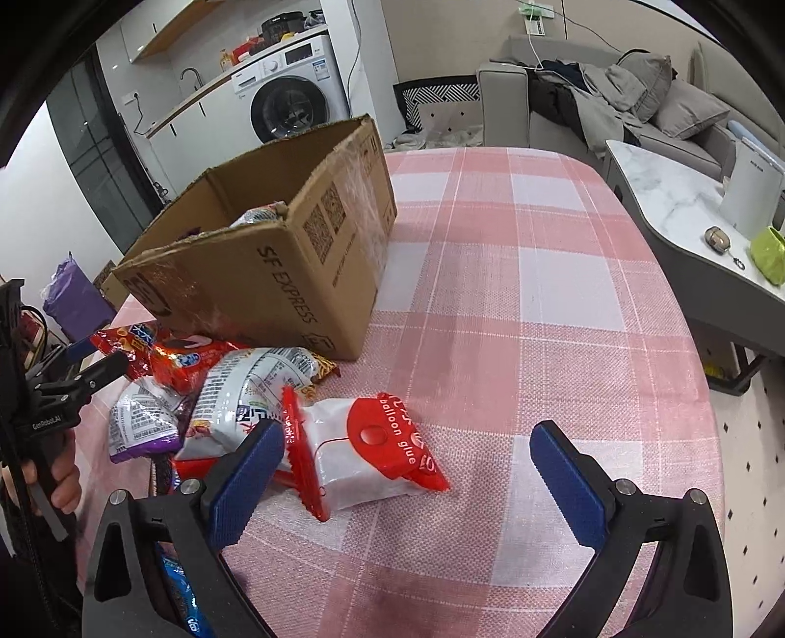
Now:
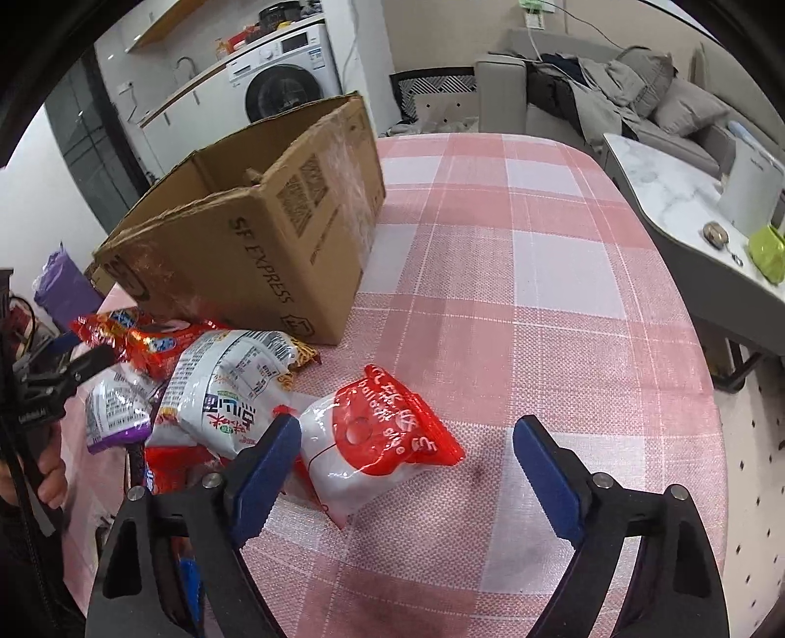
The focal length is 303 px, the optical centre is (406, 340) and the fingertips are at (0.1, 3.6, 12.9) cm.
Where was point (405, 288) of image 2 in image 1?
[418, 306]
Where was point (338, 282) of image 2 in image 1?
[356, 302]
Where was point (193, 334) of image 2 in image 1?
[216, 350]
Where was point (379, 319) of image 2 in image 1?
[395, 335]
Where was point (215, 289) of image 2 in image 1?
[238, 309]
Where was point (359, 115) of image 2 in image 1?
[371, 138]
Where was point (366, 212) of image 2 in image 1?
[380, 234]
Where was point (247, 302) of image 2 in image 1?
[269, 321]
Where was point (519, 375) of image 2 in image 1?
[525, 386]
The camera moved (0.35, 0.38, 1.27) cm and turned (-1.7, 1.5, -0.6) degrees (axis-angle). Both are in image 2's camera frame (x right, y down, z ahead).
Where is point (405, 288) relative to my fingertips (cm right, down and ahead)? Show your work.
Match in image 1: (418, 306)
Lens distortion: small
Corrected for the turn = (418, 306) rotated by (1.7, -1.5, 0.6) degrees = (410, 297)
Parallax in y = 297 - 288 = 9 px, too small to triangulate
Depth ~ 18.0 cm
Right of the camera = (x - centre x) * depth / focal length = (405 - 406) * 18.0 / 303 = -0.1 cm
Down from the camera = (y - centre y) * depth / focal length = (288 - 340) * 18.0 / 303 = -3.1 cm
Offset = (right, down, depth) - fingertips = (-0.1, -3.1, 18.0) - (0.1, 3.6, 12.9) = (-0.2, -6.7, 5.1) cm
Would closing now pinch that exact spot? no
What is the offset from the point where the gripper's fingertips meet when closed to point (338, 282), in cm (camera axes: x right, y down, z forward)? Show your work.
Match in image 1: (356, 302)
Lens distortion: too large to triangulate
Depth ~ 15.3 cm
Right of the camera ~ -3.6 cm
Down from the camera ~ -3.0 cm
Offset = (right, down, depth) - fingertips = (-3.6, -3.0, 15.3) - (0.1, 3.6, 12.9) = (-3.7, -6.6, 2.4) cm
Would closing now pinch that exact spot? no
